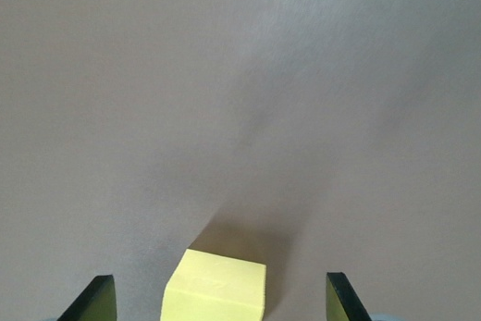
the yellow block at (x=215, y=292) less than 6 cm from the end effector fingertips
No.
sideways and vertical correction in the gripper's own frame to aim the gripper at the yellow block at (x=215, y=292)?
0.8 cm to the left, then 3.9 cm down.
